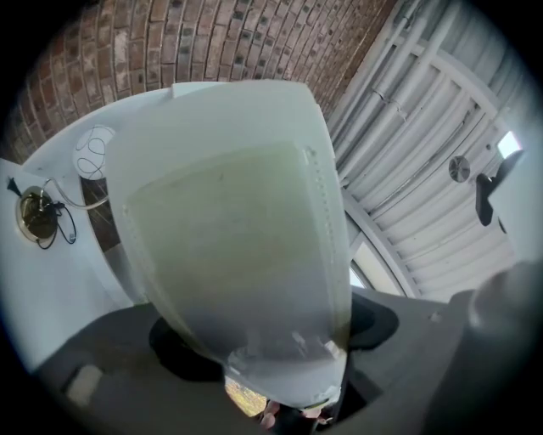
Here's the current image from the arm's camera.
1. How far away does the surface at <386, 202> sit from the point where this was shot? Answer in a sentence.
I'd estimate 115.7 cm.
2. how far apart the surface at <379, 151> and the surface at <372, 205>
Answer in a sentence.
I get 61.4 cm.
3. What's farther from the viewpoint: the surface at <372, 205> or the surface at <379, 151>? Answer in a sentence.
That would be the surface at <372, 205>.
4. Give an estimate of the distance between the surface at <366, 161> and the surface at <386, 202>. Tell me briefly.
About 51.3 cm, straight-line.
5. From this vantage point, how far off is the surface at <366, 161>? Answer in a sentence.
The camera is 116.4 cm from the surface at <366, 161>.
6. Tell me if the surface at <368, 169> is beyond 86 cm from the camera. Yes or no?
Yes.
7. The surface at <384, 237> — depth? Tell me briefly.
130.4 cm from the camera.
